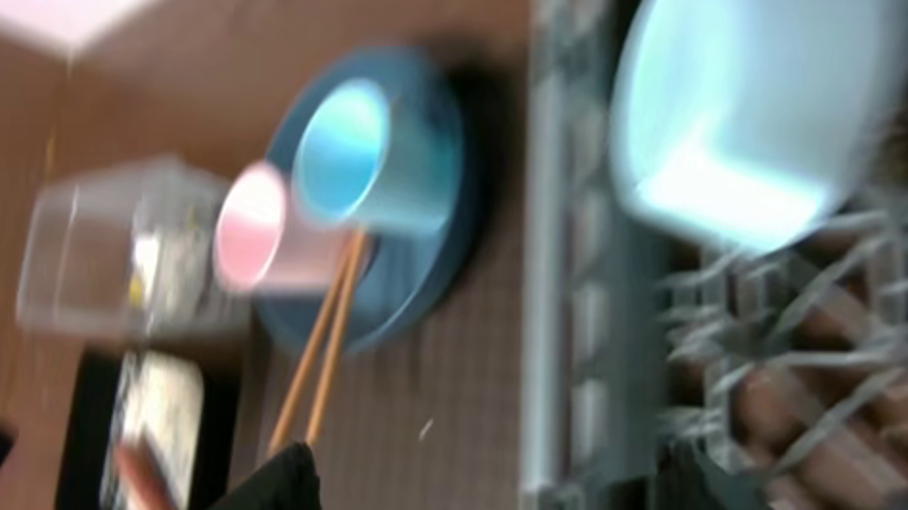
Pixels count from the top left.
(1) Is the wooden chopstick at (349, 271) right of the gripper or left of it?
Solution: left
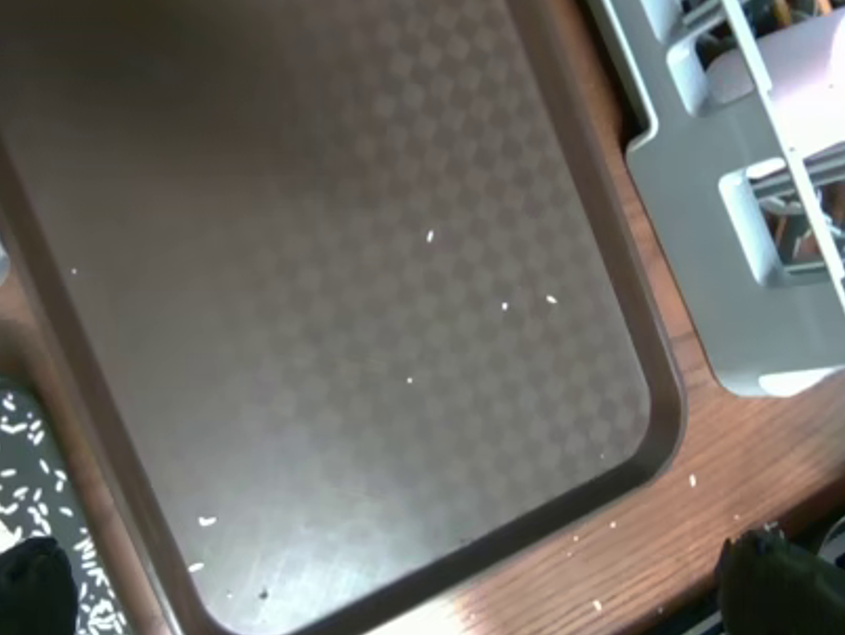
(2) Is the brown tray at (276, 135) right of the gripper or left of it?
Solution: left
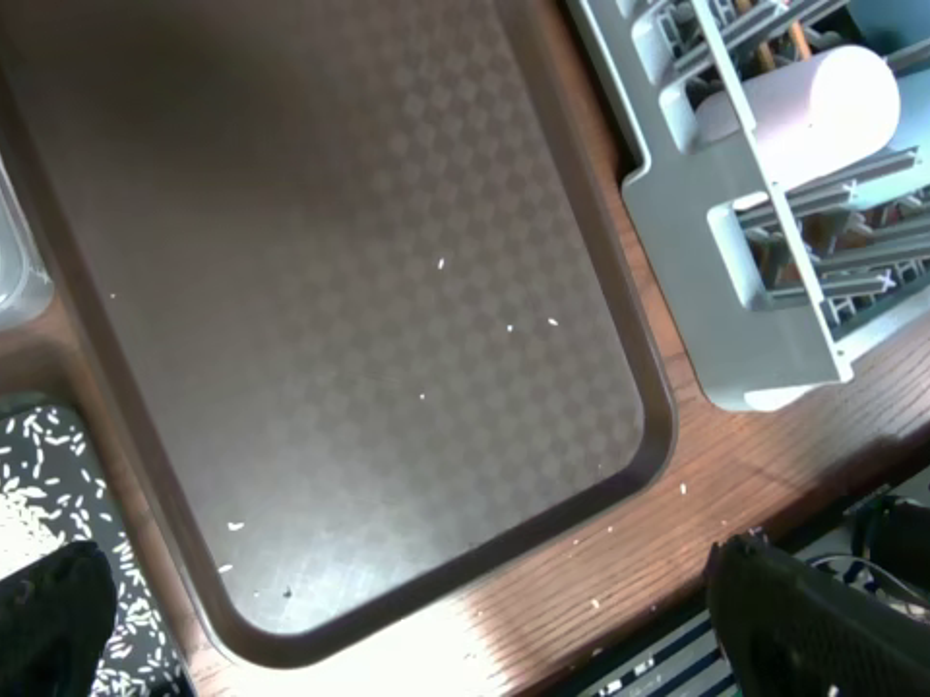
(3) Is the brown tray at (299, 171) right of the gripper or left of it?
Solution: left
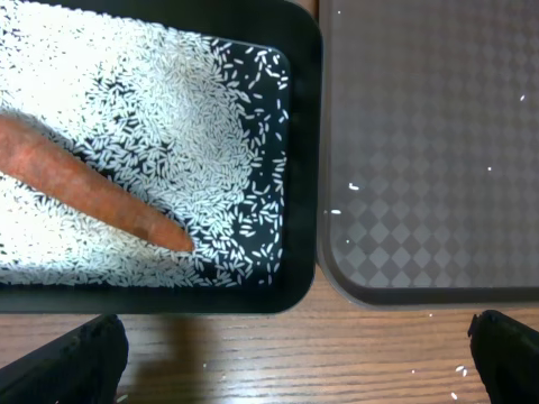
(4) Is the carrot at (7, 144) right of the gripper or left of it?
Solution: left
